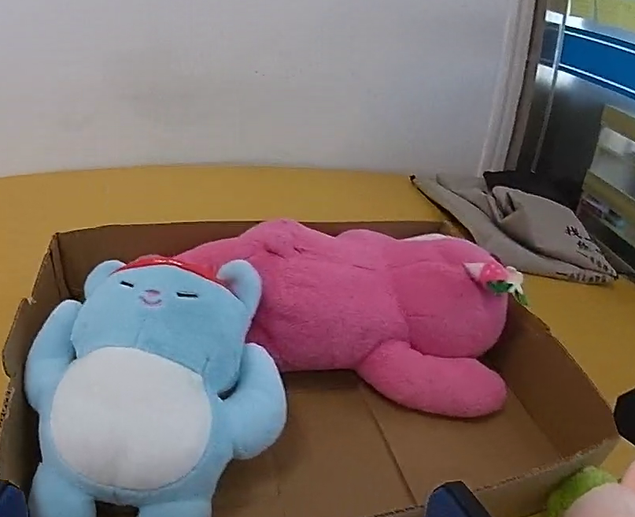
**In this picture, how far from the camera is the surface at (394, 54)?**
0.939m

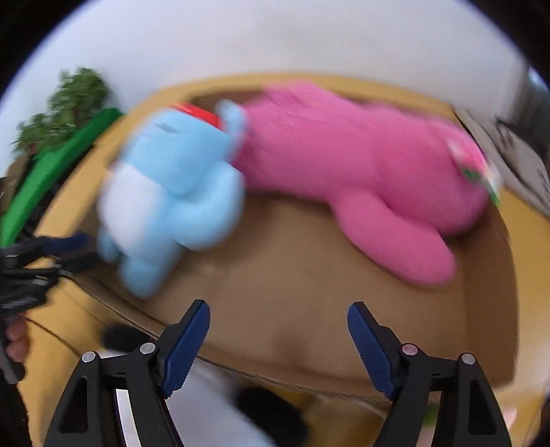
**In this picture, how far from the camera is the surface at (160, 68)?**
0.668m

